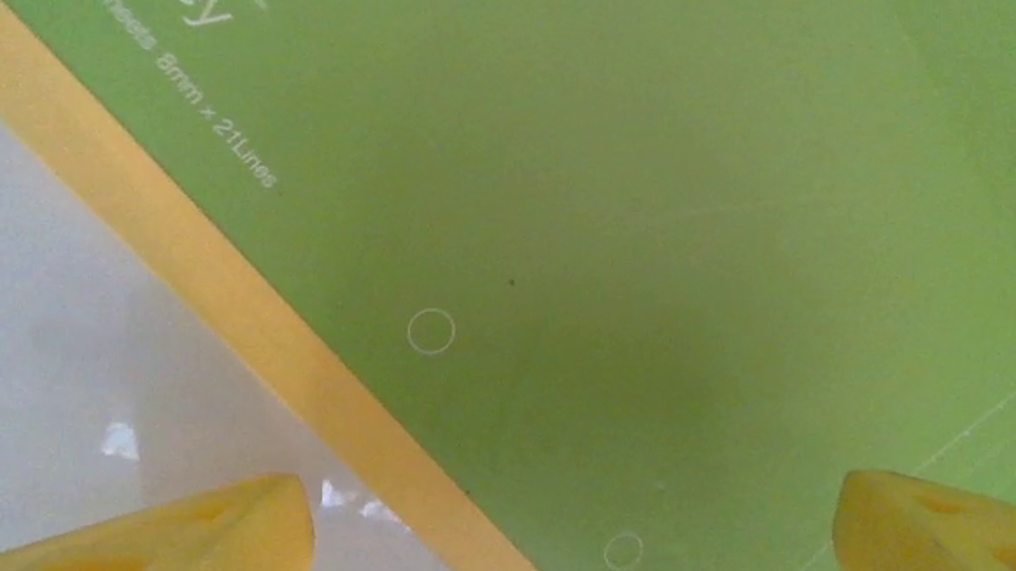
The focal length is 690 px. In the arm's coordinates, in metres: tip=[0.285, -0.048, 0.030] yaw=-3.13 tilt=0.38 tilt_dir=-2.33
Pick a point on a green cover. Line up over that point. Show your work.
Green cover: at (666, 146)
Spot straight below the gripper: (556, 476)
Error right in the image ≈ 0.017 m
Error up in the image ≈ 0.048 m
Image right, in the arm's axes = (cos(yaw), sin(yaw)) = (cos(-3.13), sin(-3.13)) = (-1.000, -0.012)
Image up, in the arm's axes = (-sin(yaw), cos(yaw)) = (0.012, -1.000)
Move = error right · image right + error up · image up = 0.017 · (-1.000, -0.012) + 0.048 · (0.012, -1.000) = (-0.016, -0.048) m
New position = tip + move = (0.285, -0.048) + (-0.016, -0.048) = (0.269, -0.096) m
Length of the move = √((-0.016)² + (-0.048)²) = 0.051 m
Already lined up (within 0.02 m)? 0.051 ≥ 0.02, so no
